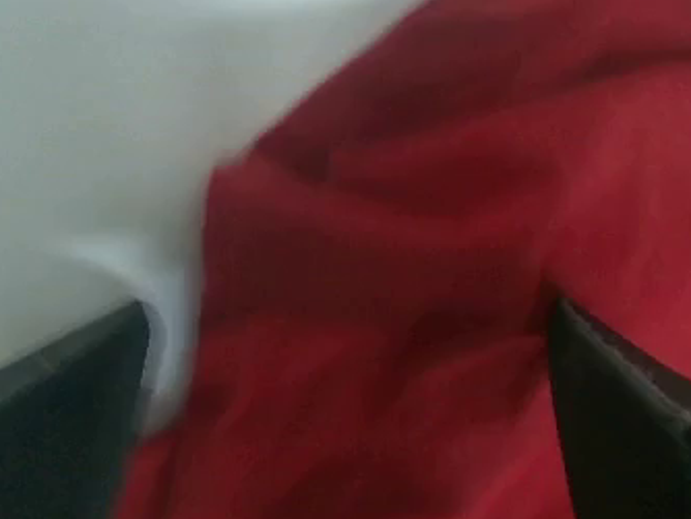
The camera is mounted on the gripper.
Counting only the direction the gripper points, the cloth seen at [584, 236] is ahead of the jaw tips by 1.5 cm.
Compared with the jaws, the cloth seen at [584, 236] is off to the right.
